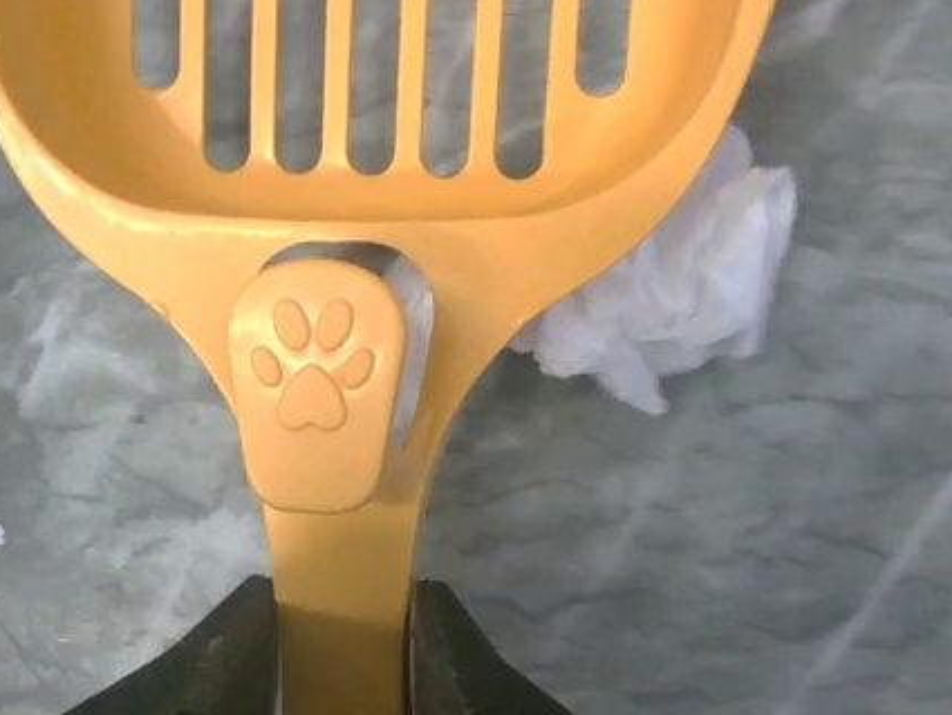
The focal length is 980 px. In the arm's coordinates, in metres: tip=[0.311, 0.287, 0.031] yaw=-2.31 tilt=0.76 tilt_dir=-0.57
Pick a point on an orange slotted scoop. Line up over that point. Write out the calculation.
Orange slotted scoop: pixel (287, 323)
Going straight down, the gripper lands at: (343, 599)
Error right in the picture ≈ 0.000 m
Error up in the picture ≈ 0.040 m
Picture right, in the arm's axes = (cos(yaw), sin(yaw)) = (cos(-2.31), sin(-2.31)) = (-0.674, -0.739)
Picture up, in the arm's axes = (-sin(yaw), cos(yaw)) = (0.739, -0.674)
Move = error right * picture right + error up * picture up = 0.000 * (-0.674, -0.739) + 0.040 * (0.739, -0.674) = (0.030, -0.027) m
Goal = tip + move = (0.311, 0.287) + (0.030, -0.027) = (0.341, 0.260) m
Distance to move = sqrt(0.030^2 + (-0.027)^2) = 0.040 m
Lined up to begin with (within 0.02 m)? 0.040 >= 0.02, so no
